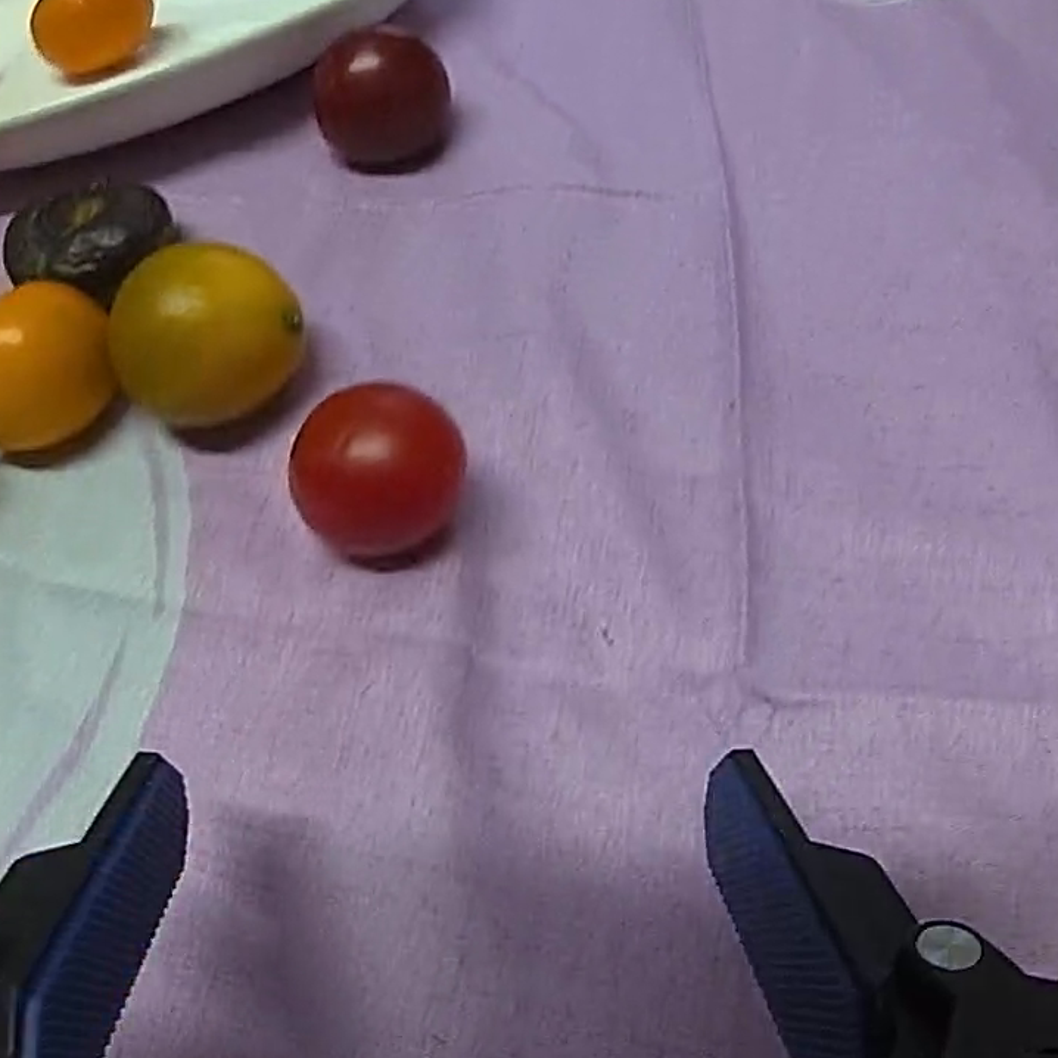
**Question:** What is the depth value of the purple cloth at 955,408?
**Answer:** 16.3cm

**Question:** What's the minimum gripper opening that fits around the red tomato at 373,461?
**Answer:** 2.9cm

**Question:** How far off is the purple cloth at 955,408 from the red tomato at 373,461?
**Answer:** 11.8cm

